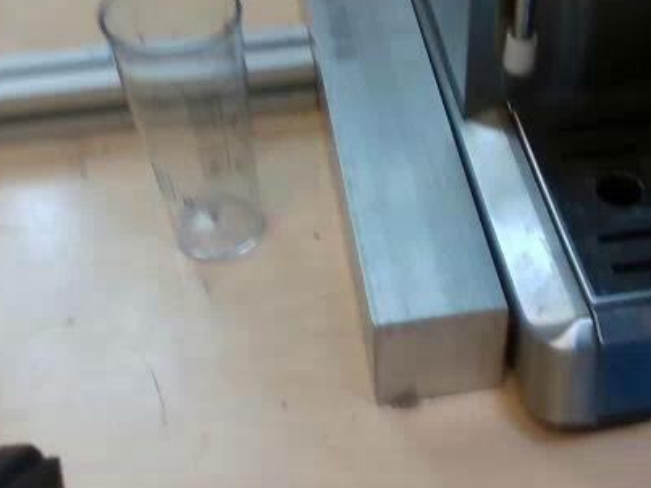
Q: Roughly how far is the metal bar at <394, 202> from the point at <29, 332> in the actual scene? Answer "null" if you can't see it.
A: approximately 165 mm
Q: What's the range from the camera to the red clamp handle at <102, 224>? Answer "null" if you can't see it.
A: null
